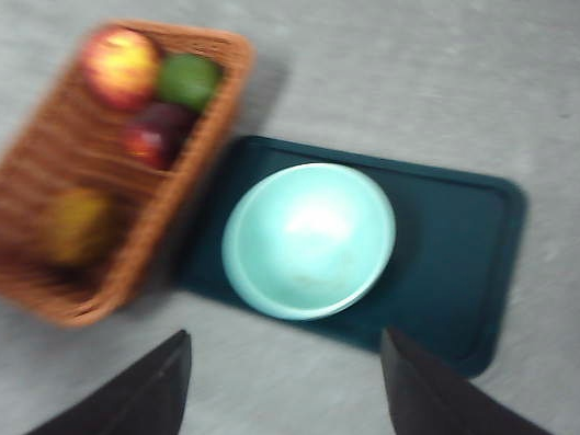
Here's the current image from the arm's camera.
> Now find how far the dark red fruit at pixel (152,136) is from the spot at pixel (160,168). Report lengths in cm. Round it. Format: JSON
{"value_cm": 3}
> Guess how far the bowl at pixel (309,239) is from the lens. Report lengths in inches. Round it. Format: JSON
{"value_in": 16}
